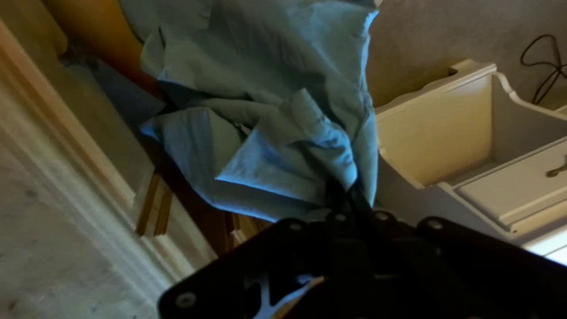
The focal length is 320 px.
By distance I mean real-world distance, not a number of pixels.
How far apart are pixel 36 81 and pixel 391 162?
787 mm

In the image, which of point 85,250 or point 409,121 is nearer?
point 85,250

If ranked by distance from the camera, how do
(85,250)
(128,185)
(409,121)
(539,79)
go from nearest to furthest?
(85,250), (128,185), (409,121), (539,79)

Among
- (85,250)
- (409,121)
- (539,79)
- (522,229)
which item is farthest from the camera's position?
(539,79)

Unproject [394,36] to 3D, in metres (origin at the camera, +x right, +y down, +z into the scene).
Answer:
(0.322, -0.373, 0.972)

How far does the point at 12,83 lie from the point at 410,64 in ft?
3.40

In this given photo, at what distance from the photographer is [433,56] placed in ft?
3.38

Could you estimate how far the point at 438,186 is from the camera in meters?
0.67

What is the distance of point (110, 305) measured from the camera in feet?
0.80

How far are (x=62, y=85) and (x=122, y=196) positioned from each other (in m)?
0.09

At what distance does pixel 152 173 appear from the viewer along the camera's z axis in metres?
0.34

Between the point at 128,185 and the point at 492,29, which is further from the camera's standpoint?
the point at 492,29

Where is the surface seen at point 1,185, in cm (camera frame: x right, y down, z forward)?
(-16.5, 1.4, 18.9)

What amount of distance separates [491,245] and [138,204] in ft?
0.85

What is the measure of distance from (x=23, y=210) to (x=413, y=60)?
3.467 ft

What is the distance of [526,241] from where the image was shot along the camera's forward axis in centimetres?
48.6

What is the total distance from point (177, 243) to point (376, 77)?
0.88 meters

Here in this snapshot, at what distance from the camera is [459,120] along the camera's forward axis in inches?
39.81

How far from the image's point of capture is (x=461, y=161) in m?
1.08

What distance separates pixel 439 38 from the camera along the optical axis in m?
1.01

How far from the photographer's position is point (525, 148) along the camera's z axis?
97.2cm

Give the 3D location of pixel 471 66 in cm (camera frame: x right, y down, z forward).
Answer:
(58.5, -30.1, 102.5)

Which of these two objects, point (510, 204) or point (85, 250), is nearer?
point (85, 250)
